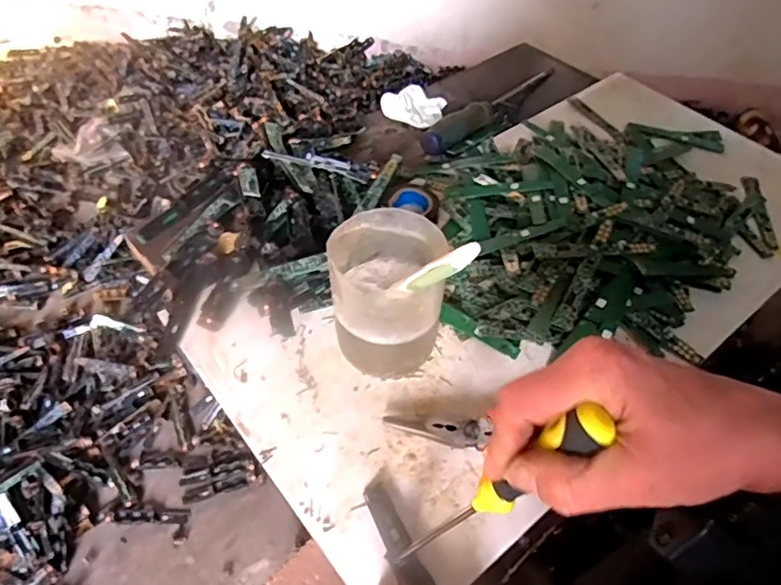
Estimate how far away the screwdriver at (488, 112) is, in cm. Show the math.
Opposite edges: (421, 148), (552, 70)
Real size parallel to the image plane: about 17.1 cm
Size in the image = sqrt((552 - 421)^2 + (148 - 70)^2) = 152 px
Focal length: about 580 px
Distance from the camera = focal length * real size / size in the image = 580 * 17.1 / 152 = 65.2 cm
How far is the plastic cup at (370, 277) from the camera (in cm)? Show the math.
Opposite edges: (388, 207), (388, 378)
Real size parallel to the image plane: about 11.6 cm
Size in the image = 378 - 207 = 171 px
Distance from the camera = focal length * real size / size in the image = 580 * 11.6 / 171 = 39.3 cm
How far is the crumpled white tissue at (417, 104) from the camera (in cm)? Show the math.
Opposite edges: (381, 96), (442, 117)
Real size parallel to the image plane: about 7.3 cm
Size in the image = sqrt((442 - 381)^2 + (117 - 96)^2) = 65 px
Distance from the camera = focal length * real size / size in the image = 580 * 7.3 / 65 = 65.1 cm
